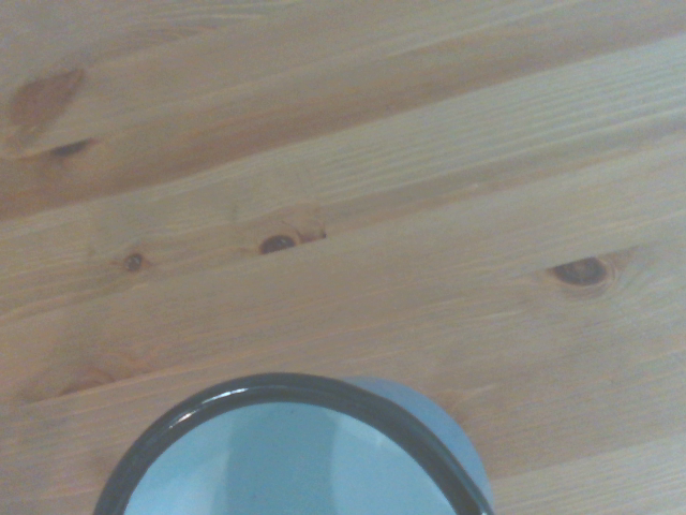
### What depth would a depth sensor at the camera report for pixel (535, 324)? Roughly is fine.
approximately 33 centimetres

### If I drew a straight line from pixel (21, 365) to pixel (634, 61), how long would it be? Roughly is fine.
approximately 37 centimetres

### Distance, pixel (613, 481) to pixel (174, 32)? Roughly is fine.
approximately 34 centimetres

